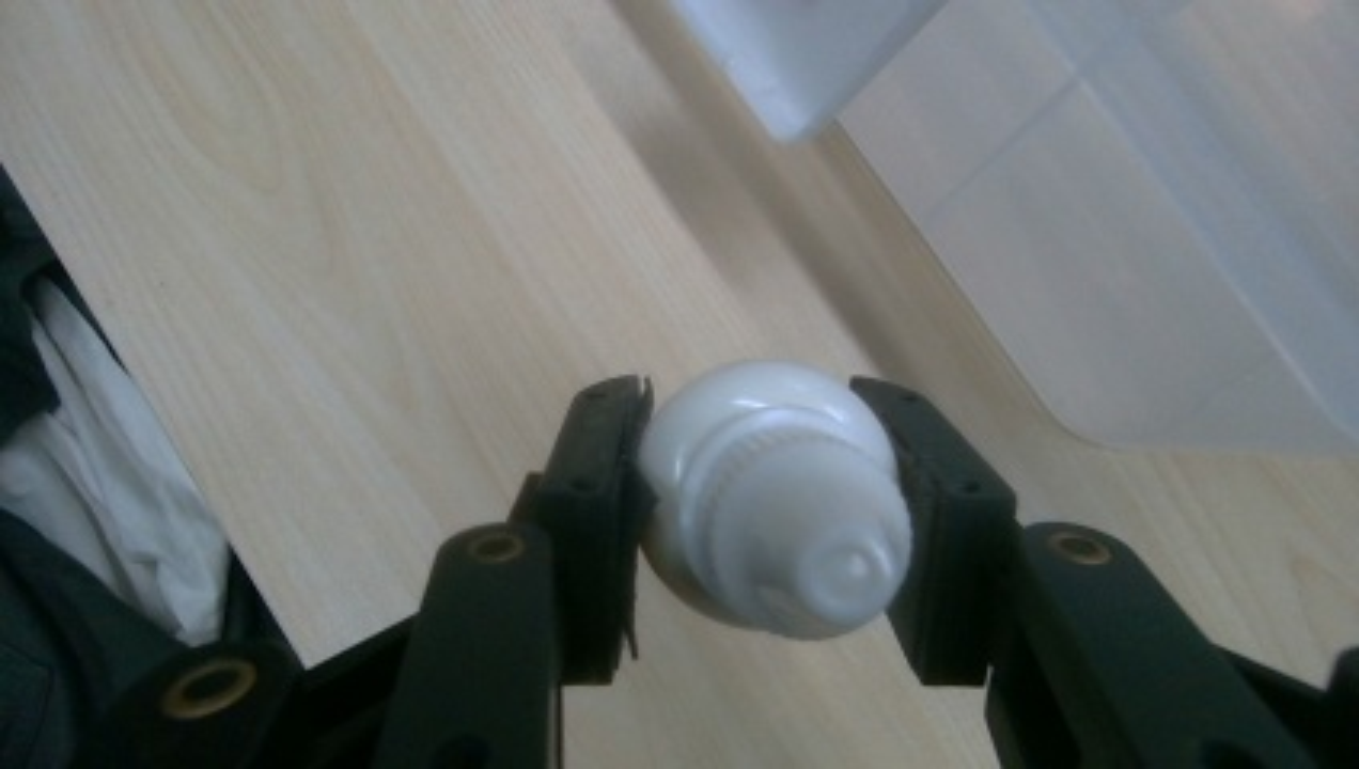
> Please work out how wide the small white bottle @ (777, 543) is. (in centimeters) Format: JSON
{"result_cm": 2.7}
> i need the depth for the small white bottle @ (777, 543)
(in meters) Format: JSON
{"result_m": 0.067}
